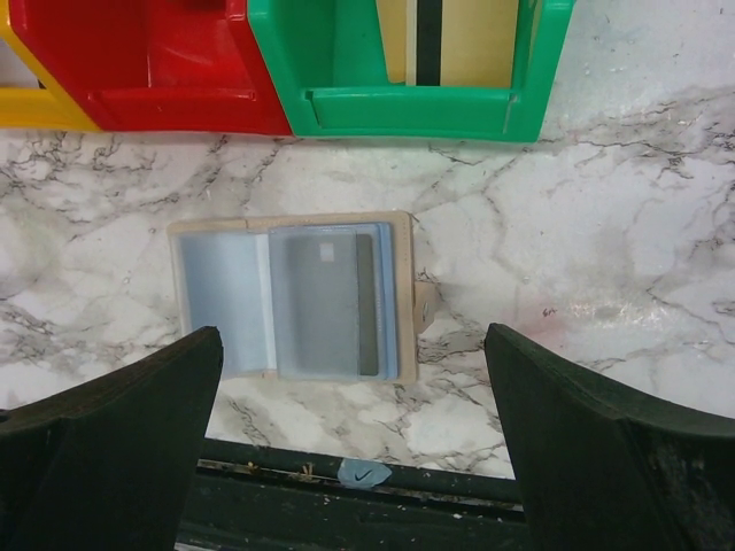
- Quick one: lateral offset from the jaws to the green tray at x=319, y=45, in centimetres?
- left by 1.8 cm
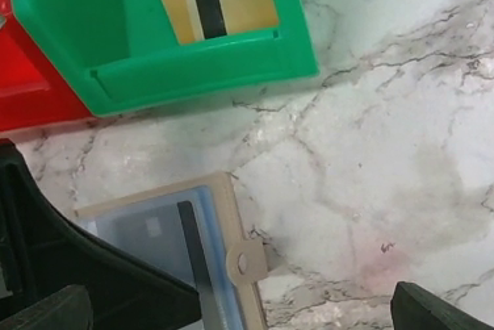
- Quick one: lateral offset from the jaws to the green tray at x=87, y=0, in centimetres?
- left by 7.9 cm
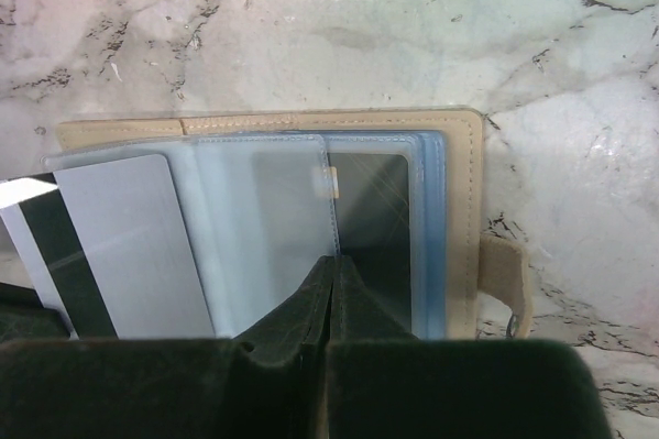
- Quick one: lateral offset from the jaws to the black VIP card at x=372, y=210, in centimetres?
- right by 1.2 cm
